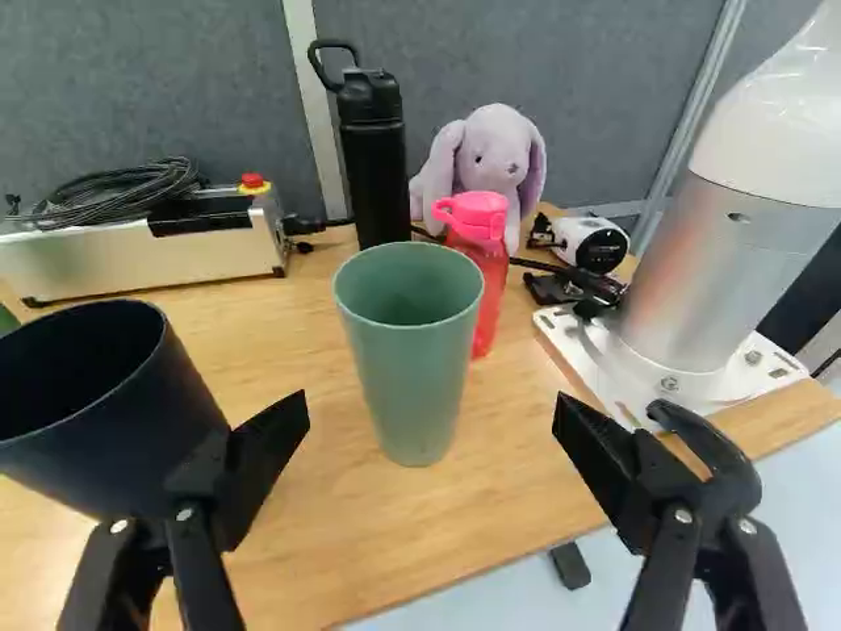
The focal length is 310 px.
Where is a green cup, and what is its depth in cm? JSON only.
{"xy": [411, 356], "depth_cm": 16.4}
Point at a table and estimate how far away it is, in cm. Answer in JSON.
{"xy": [434, 539], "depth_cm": 22.7}
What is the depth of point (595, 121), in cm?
69.7
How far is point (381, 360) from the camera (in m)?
0.170
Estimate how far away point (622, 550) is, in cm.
80.8
